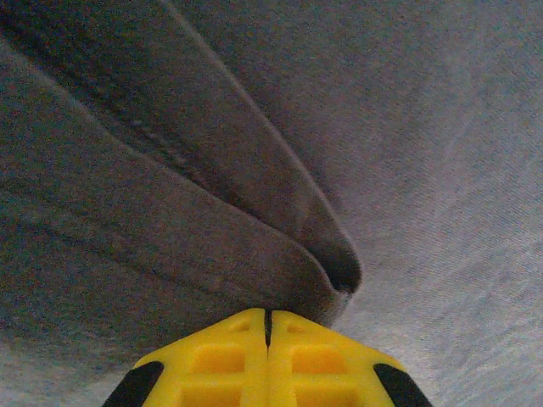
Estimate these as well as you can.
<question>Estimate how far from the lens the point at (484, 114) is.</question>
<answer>3.8 inches</answer>
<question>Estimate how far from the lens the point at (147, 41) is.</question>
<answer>2.5 inches</answer>
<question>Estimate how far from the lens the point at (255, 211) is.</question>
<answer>3.4 inches</answer>
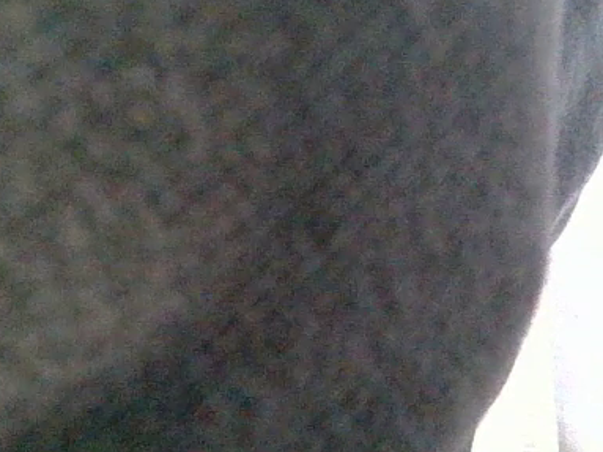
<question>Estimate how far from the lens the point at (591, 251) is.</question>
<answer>15.4 inches</answer>
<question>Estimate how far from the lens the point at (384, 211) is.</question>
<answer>2.3 inches</answer>
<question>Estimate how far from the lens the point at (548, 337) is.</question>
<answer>17.3 inches</answer>
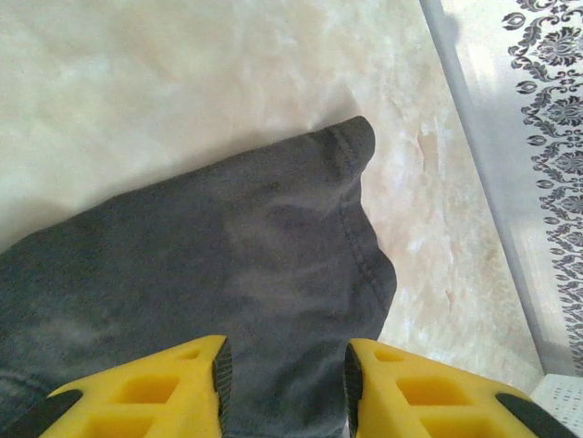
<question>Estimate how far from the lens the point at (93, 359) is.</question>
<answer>5.5 inches</answer>
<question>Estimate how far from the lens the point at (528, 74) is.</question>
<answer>11.7 inches</answer>
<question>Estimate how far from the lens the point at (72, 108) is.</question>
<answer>5.2 inches</answer>
